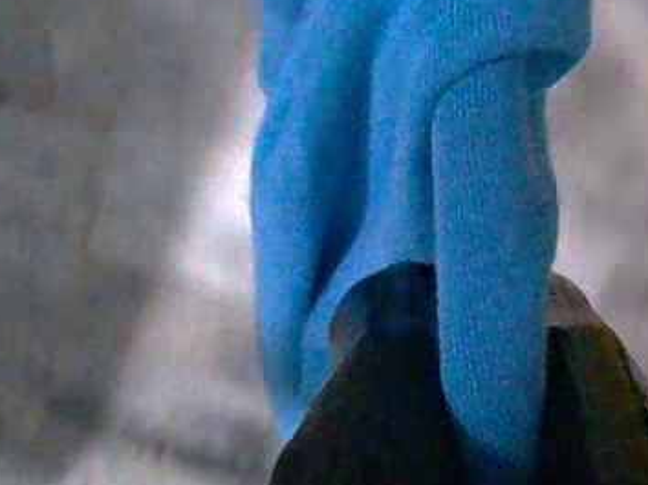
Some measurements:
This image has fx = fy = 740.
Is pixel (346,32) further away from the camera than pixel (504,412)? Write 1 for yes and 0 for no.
1

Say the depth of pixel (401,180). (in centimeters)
8.0 centimeters

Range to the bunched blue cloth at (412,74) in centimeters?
7.7 centimeters

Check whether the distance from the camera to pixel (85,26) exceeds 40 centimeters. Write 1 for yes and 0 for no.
1

